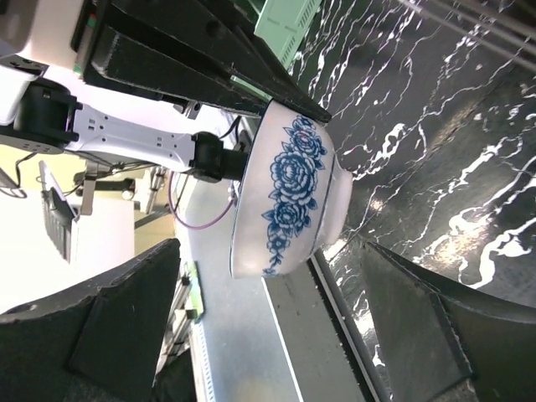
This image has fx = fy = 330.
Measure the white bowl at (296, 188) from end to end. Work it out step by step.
Real size ≈ 8.8 cm
Opposite edges: (279, 274), (310, 119)
Size in pixels = sqrt((310 - 279)^2 + (274 - 119)^2) = 158 px
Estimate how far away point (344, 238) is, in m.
0.443
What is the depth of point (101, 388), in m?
0.082
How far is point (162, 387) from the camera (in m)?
1.021
